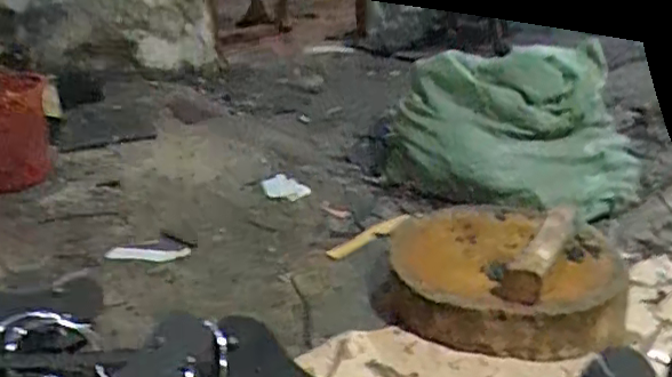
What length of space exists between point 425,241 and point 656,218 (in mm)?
541

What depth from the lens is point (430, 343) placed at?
3.192 feet

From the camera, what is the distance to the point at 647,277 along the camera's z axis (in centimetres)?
109.6

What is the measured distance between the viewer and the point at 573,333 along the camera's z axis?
0.919m

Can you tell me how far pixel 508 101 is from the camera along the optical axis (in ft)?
5.223

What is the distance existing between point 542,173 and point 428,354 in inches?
23.78

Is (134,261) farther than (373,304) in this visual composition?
Yes

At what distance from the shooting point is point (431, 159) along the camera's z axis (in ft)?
5.303

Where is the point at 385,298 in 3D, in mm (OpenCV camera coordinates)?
(78, 173, 1044)

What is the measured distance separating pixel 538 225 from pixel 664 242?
28.2cm

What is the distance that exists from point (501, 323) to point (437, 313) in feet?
0.318

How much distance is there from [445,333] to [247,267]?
1.348ft

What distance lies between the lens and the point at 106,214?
1.590 meters

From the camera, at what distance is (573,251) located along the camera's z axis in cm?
103.5

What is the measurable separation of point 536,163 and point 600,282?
47.3cm

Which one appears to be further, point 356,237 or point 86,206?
point 86,206

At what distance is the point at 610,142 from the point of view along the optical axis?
153.7 cm

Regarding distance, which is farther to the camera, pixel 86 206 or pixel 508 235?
pixel 86 206

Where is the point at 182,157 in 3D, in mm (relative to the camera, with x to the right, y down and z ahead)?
(-434, -89, 1878)

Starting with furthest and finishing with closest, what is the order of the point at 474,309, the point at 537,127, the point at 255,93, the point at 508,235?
the point at 255,93, the point at 537,127, the point at 508,235, the point at 474,309

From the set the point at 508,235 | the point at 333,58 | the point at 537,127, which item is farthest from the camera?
the point at 333,58

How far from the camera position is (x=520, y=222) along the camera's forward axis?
1.179 metres

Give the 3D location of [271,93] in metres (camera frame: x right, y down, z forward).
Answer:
(-0.235, -0.347, 2.418)
